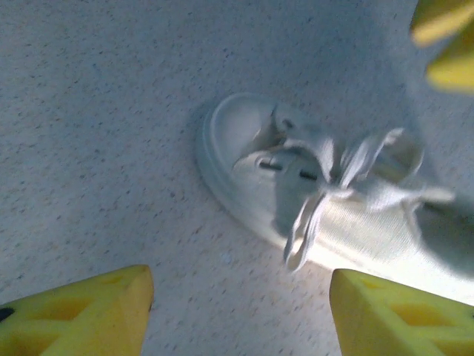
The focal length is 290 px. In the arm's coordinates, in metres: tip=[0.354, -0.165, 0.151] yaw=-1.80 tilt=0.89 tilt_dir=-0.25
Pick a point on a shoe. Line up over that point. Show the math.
Shoe: at (296, 185)
Where the gripper would land: (237, 296)
Error right in the image: about 0.039 m
Error up in the image: about 0.069 m
Image right, in the arm's axes = (cos(yaw), sin(yaw)) = (cos(-1.80), sin(-1.80)) = (-0.227, -0.974)
Image up, in the arm's axes = (-sin(yaw), cos(yaw)) = (0.974, -0.227)
Move = error right * image right + error up * image up = 0.039 * (-0.227, -0.974) + 0.069 * (0.974, -0.227) = (0.058, -0.054) m
New position = tip + move = (0.354, -0.165) + (0.058, -0.054) = (0.412, -0.219) m
Length of the move = sqrt(0.058^2 + (-0.054)^2) = 0.079 m
Lined up before moving (within 0.02 m)? 0.079 >= 0.02, so no
